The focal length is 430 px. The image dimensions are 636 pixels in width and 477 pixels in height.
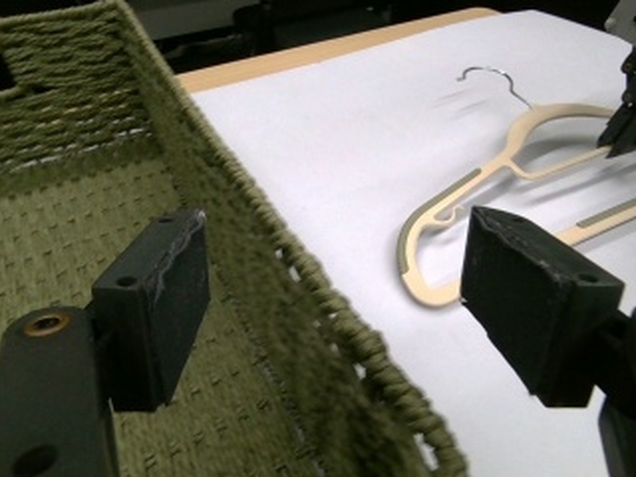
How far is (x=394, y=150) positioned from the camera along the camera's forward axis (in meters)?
0.393

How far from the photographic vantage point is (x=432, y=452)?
9.9 centimetres

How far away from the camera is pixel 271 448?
20.3 centimetres

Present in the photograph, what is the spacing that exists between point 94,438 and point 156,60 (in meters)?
0.241

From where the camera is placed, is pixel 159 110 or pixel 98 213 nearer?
pixel 159 110

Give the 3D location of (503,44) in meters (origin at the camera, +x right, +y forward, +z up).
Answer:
(0.248, 0.578, 0.259)

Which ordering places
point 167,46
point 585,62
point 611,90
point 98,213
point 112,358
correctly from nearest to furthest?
point 112,358, point 98,213, point 611,90, point 585,62, point 167,46

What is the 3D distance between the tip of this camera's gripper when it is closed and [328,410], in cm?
8.1

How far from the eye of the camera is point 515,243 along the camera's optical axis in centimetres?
8.9

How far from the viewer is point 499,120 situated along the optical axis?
43.4 centimetres

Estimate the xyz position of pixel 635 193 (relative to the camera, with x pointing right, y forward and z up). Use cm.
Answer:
(26.0, 35.6, 3.7)

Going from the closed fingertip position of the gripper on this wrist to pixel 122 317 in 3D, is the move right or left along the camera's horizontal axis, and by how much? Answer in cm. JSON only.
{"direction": "left", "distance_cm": 3.5}

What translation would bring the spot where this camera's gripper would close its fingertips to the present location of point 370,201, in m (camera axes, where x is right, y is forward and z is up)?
(0.039, 0.234, 0.024)

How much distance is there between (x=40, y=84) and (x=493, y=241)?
1.181 ft

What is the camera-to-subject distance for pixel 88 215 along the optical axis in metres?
0.318

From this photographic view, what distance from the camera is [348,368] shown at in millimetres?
125

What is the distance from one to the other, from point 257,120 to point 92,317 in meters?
0.379

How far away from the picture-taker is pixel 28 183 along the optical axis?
1.121ft

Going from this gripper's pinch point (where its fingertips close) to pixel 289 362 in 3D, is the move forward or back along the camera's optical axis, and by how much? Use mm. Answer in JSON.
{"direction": "forward", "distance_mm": 79}

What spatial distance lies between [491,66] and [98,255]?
0.484 metres

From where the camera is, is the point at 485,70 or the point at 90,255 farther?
the point at 485,70

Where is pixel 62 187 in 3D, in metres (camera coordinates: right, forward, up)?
(-0.205, 0.341, 0.041)

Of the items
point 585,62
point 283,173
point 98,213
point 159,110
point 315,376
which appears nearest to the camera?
point 315,376

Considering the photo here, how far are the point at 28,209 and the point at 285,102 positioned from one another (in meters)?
0.258

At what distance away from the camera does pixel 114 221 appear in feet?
1.029

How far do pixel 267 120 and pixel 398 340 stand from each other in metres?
0.268

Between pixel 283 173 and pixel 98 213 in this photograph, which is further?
pixel 283 173
